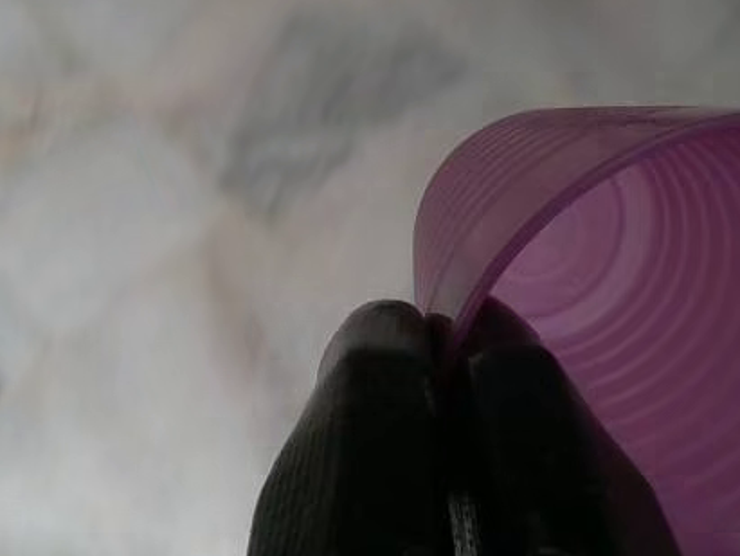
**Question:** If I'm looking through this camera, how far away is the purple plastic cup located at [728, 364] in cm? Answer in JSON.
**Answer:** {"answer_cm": 13.9}

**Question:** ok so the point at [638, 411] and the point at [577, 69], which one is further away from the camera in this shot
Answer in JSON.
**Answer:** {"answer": "point at [577, 69]"}

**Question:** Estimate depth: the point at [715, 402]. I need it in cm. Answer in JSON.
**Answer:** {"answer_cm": 13.8}

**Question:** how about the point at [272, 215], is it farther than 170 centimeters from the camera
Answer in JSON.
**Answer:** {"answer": false}

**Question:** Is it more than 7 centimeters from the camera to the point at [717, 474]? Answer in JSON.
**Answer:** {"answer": true}

